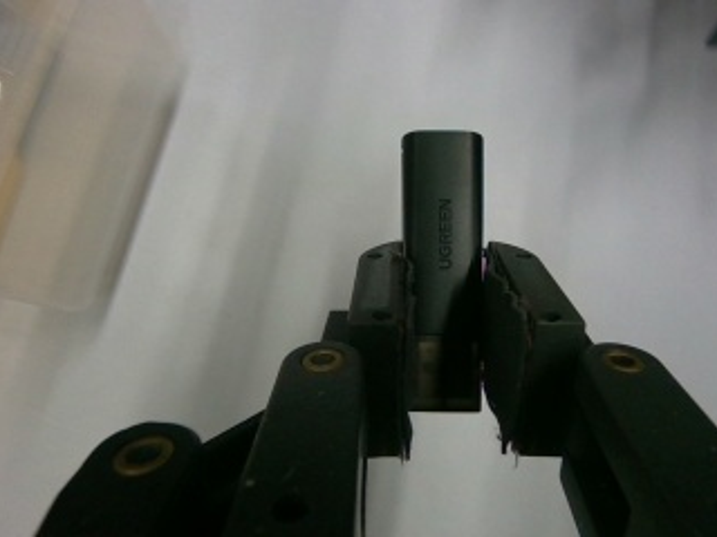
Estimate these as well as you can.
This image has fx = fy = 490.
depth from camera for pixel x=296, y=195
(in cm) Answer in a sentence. The range from the camera to pixel x=296, y=195 is 21.1 centimeters.
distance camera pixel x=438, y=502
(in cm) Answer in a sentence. The depth of pixel x=438, y=502 is 17.5 centimeters.
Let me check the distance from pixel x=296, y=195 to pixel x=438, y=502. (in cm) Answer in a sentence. The estimated distance from pixel x=438, y=502 to pixel x=296, y=195 is 13.4 centimeters.
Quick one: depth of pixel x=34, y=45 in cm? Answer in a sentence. From the viewpoint of this photo, pixel x=34, y=45 is 23.0 centimeters away.
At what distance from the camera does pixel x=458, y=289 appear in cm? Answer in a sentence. From where the picture was taken, pixel x=458, y=289 is about 9.7 centimeters away.
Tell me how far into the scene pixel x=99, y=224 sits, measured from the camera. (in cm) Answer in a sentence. The distance from the camera to pixel x=99, y=224 is 21.9 centimeters.
